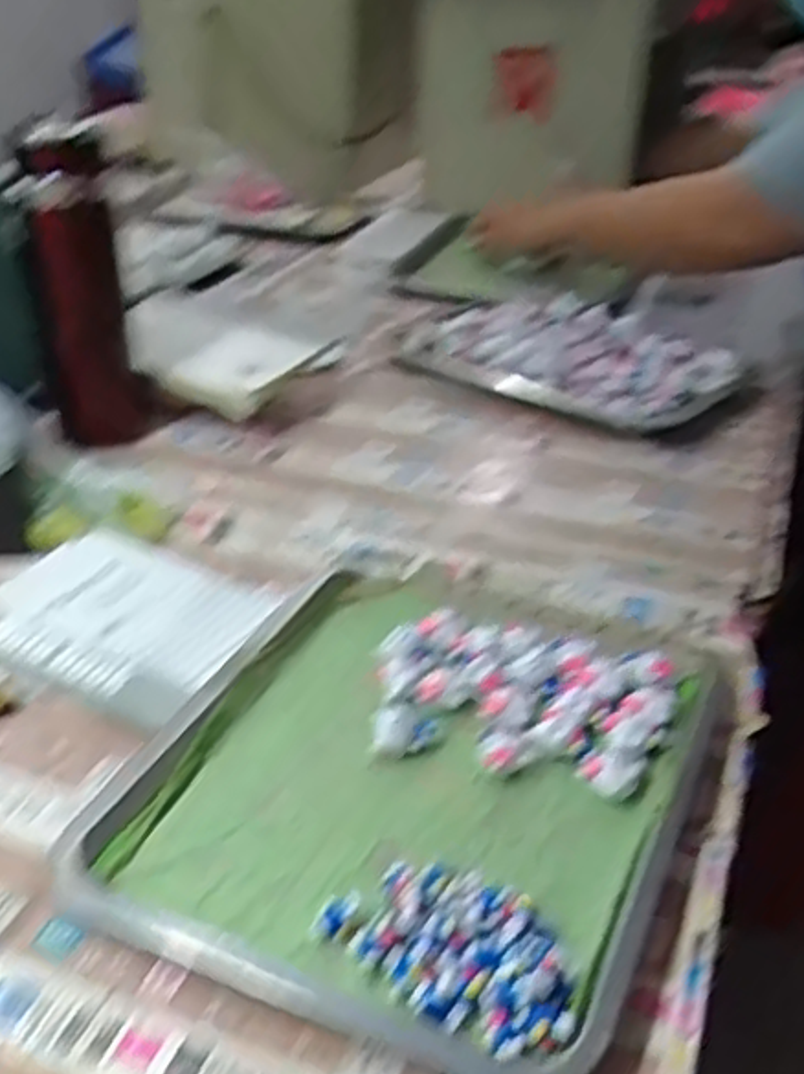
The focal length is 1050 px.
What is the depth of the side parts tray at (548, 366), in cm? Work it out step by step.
Edges: (441, 318), (724, 402)
True size ≈ 25.3 cm
Size in the image = sqrt((724 - 441)^2 + (402 - 318)^2) = 295 px
Distance = focal length * true size / size in the image = 1050 * 25.3 / 295 = 90.1 cm
